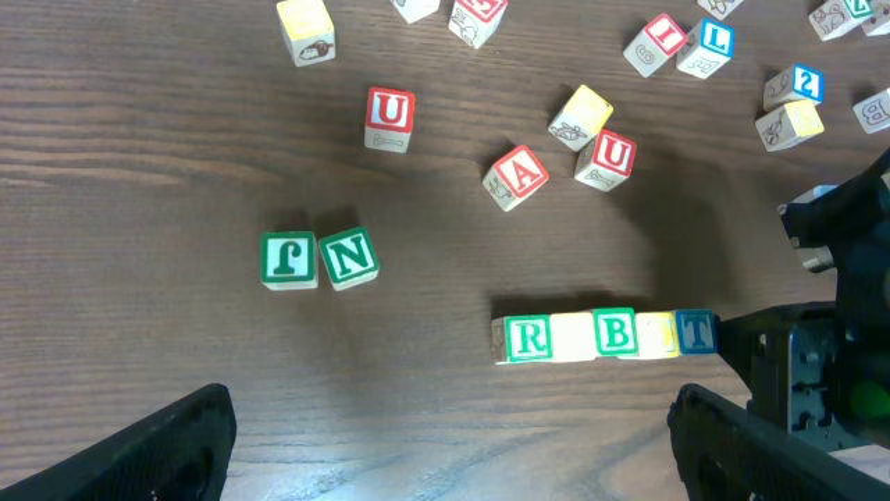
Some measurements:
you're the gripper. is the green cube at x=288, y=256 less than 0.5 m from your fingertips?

Yes.

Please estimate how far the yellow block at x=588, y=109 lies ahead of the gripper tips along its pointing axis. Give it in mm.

263

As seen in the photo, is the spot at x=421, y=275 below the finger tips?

No.

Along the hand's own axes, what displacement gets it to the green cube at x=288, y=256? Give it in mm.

92 to the left, 46 down and 163 forward

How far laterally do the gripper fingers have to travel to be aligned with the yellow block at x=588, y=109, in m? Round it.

0.10 to the right

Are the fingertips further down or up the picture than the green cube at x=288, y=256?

Down.

